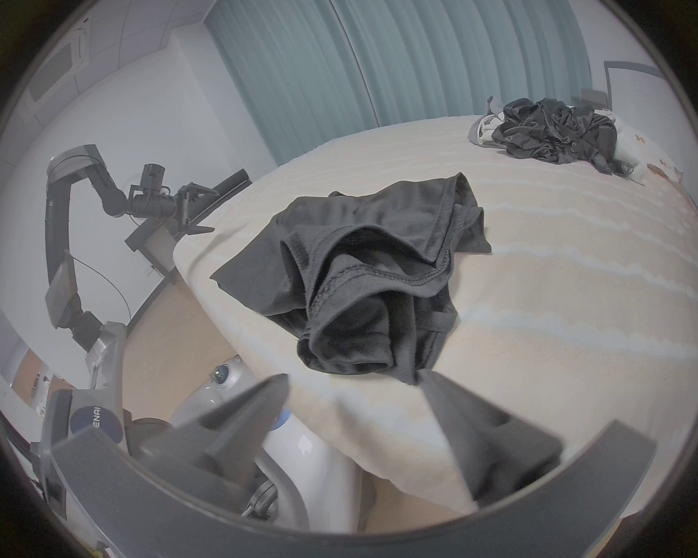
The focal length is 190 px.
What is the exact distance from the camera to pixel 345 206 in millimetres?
237

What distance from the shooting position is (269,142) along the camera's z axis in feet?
6.701

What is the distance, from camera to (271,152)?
2.186 meters

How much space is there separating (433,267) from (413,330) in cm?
6.1

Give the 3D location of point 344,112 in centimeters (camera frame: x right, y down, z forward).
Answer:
(-4.4, -153.7, 137.7)

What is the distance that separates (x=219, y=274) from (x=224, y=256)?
9.8 centimetres

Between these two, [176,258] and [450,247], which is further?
[176,258]

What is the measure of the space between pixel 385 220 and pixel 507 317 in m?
0.142

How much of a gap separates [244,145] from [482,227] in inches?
112.19

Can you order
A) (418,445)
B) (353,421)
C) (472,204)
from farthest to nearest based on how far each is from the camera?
(472,204), (353,421), (418,445)

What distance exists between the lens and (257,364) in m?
0.160

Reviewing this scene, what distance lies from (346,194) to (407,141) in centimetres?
39.6

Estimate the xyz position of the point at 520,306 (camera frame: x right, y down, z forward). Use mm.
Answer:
(116, 18, 100)

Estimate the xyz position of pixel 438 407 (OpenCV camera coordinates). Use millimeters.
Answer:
(44, 62, 75)

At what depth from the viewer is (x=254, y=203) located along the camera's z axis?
57.1 centimetres

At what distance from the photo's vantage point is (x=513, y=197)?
0.174 m

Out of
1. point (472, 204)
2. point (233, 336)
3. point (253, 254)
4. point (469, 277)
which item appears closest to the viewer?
point (469, 277)

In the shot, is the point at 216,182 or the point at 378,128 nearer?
the point at 378,128

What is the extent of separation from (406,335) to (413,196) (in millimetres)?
166

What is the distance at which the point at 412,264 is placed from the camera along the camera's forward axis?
0.138m

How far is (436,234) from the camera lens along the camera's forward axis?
0.158 m

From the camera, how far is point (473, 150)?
0.313 m

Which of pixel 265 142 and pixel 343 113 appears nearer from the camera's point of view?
pixel 343 113
